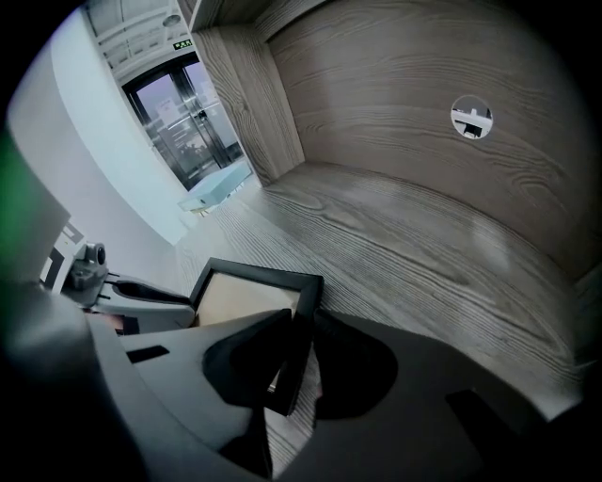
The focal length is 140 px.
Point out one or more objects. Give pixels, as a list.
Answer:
- round fitting [470, 117]

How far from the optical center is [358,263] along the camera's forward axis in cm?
13.4

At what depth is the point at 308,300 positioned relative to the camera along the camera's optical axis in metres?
0.113

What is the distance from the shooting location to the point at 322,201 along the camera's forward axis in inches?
8.15

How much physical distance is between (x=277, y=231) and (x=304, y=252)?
5.6 cm

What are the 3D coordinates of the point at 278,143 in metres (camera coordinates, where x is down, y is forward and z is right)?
(-0.203, 0.263, -0.054)

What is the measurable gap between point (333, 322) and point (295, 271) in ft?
0.238

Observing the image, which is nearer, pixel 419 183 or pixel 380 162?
pixel 419 183

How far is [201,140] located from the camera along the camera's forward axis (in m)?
2.120

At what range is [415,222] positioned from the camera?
0.142 metres

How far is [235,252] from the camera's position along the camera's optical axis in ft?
0.618

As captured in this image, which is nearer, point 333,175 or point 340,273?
point 340,273

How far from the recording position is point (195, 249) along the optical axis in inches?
8.86

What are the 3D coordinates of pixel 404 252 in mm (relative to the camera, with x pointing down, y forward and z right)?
(13, 126, 101)

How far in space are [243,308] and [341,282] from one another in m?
0.100

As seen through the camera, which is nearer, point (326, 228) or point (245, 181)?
point (326, 228)

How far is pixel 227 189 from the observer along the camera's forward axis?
500mm

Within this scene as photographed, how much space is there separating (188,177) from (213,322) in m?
3.401
